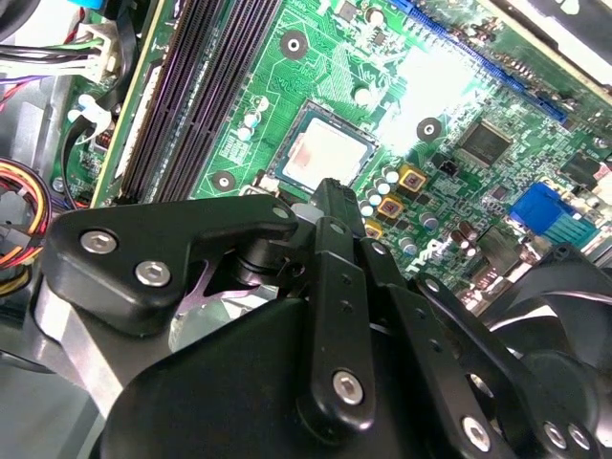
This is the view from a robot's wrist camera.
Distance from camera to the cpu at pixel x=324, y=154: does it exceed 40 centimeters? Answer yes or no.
No
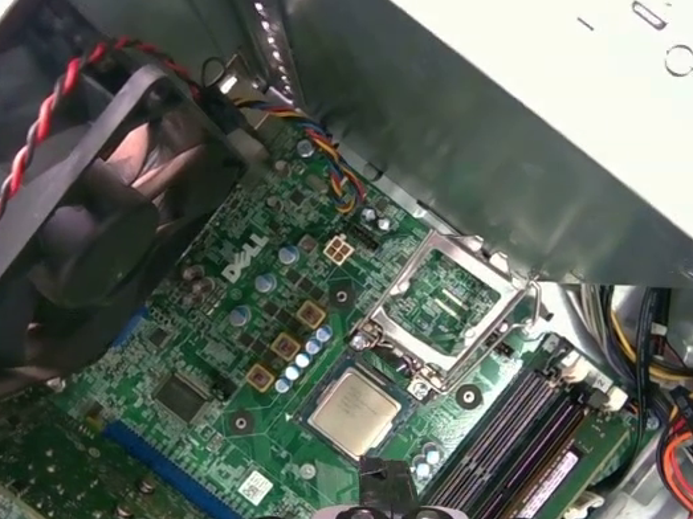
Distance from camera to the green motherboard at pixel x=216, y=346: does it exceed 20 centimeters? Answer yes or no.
Yes
